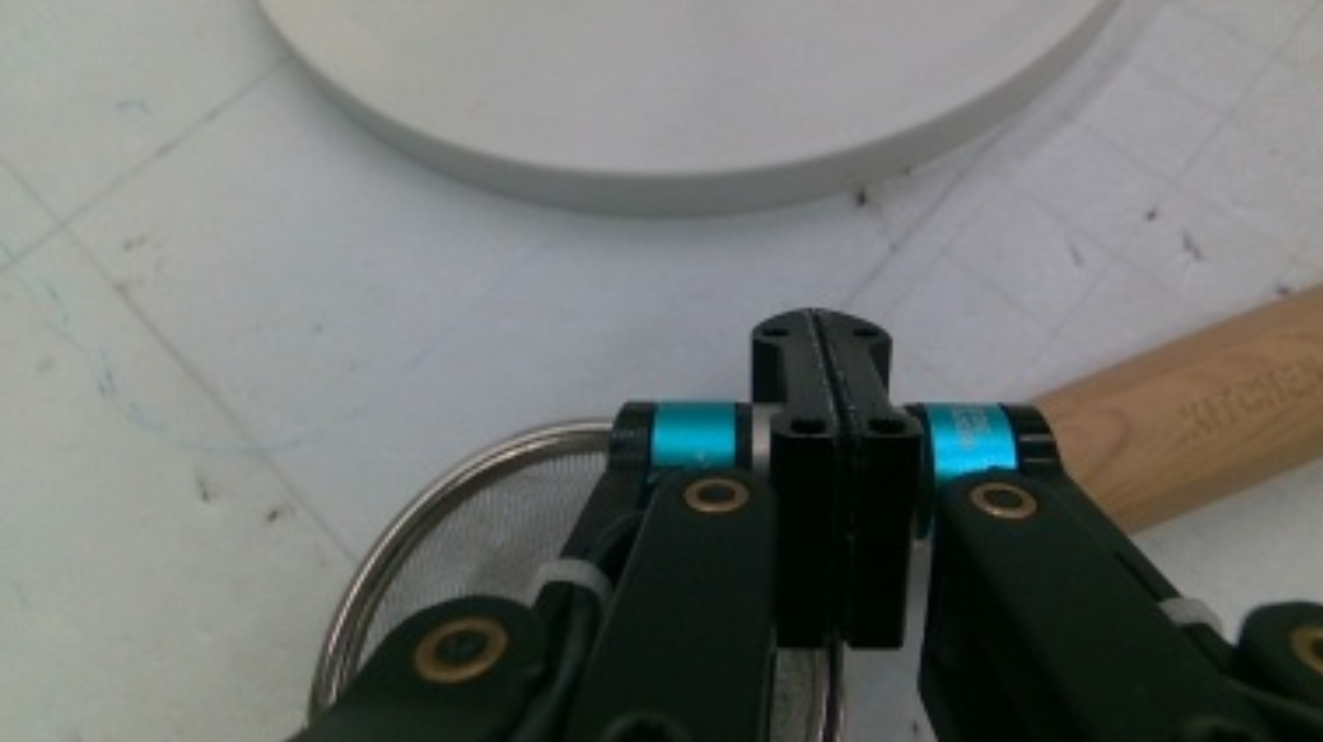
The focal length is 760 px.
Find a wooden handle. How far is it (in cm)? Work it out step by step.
Position in the image: (1279, 386)
Opposite edges: (1256, 312), (1314, 455)
Apparent size = sqrt((1314 - 1256)^2 + (455 - 312)^2) = 154 px
Real size ≈ 2.3 cm
Depth = focal length * real size / apparent size = 760 * 2.3 / 154 = 11.4 cm
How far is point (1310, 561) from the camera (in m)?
0.12
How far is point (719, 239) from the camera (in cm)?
13.8
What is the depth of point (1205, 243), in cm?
13.5
